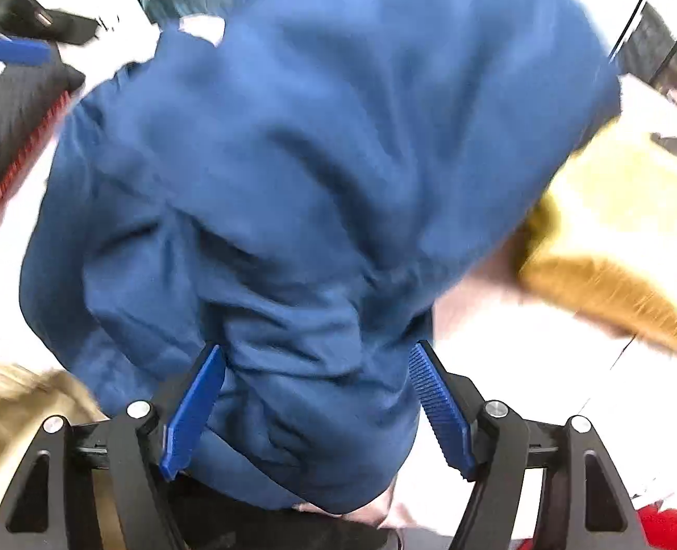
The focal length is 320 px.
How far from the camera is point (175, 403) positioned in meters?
0.075

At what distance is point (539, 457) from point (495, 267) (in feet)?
0.789

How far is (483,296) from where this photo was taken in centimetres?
27.1

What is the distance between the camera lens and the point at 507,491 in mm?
48

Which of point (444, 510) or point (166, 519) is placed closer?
point (166, 519)

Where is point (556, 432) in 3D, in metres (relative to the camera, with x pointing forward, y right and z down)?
(0.067, 0.063, 0.045)

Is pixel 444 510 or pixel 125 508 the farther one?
pixel 444 510

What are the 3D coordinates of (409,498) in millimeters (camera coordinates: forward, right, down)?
(232, 67, 201)

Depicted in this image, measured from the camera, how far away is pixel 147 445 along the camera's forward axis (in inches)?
2.40

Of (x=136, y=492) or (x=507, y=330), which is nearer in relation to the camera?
(x=136, y=492)

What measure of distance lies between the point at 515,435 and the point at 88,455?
0.108m

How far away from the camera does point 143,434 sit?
6.3cm

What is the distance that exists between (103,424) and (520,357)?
0.302m

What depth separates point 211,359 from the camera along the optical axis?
96 mm

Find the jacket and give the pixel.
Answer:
(316, 158)

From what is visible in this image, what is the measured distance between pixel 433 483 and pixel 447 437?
0.219m

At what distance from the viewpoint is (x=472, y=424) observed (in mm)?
72

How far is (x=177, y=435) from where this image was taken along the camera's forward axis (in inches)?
2.65
